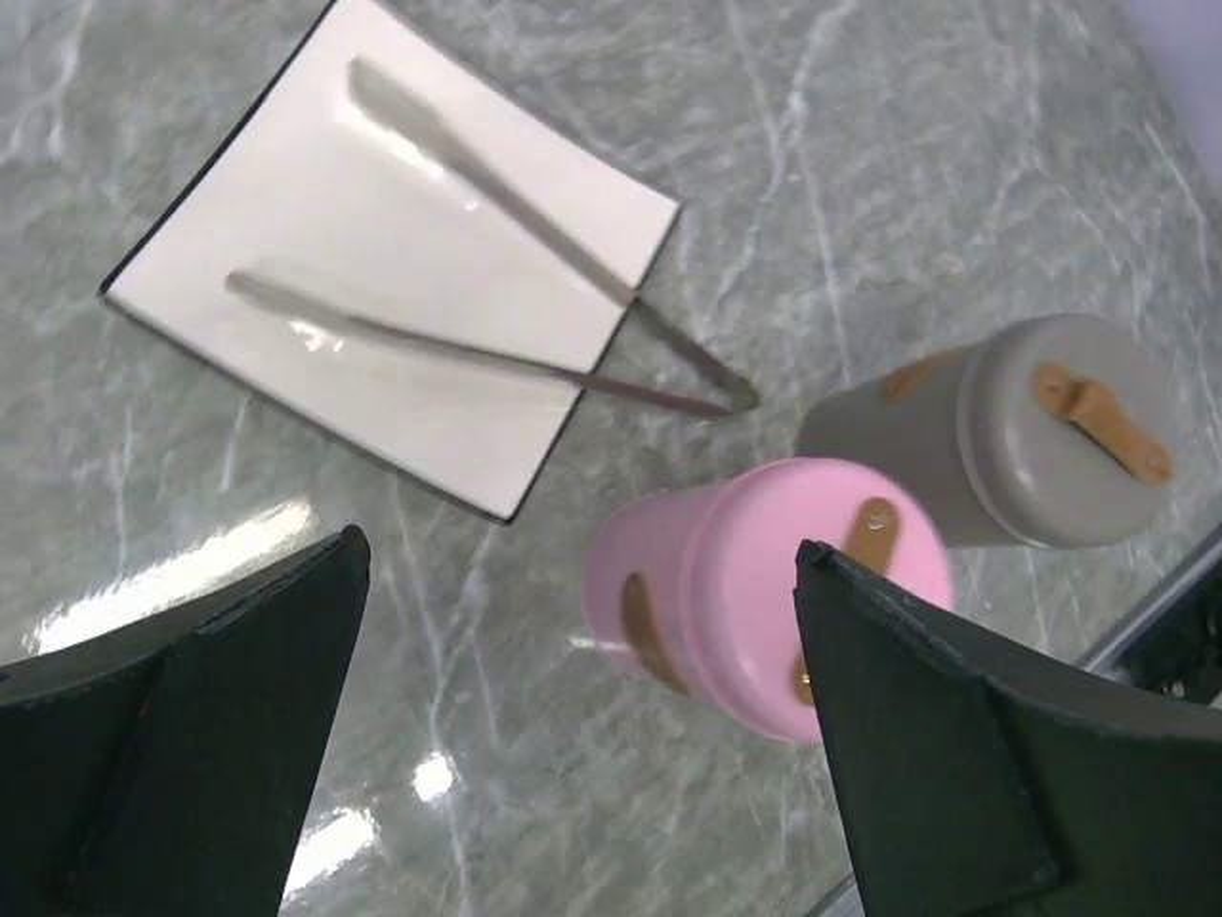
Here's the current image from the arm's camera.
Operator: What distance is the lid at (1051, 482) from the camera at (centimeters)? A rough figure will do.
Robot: 32 centimeters, roughly.
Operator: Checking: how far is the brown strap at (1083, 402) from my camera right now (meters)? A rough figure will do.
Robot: The camera is 0.31 meters from the brown strap at (1083, 402).
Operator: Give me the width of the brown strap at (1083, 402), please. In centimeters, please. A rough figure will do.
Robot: Approximately 2 centimeters.
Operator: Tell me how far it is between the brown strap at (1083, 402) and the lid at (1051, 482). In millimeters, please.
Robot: About 36 millimeters, straight-line.
